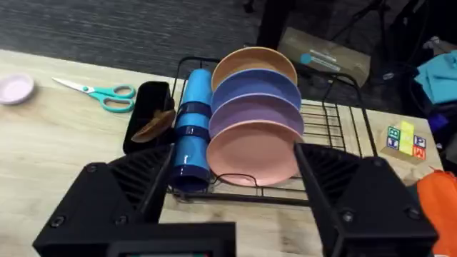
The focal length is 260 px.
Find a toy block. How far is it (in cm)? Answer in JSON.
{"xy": [419, 140], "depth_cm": 61.9}
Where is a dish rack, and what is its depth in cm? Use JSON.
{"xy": [321, 113], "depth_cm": 66.5}
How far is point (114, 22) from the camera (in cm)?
208.5
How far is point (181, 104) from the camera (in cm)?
54.4
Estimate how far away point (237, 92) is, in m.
0.508
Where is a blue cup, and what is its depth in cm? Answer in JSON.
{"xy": [191, 174], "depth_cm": 43.9}
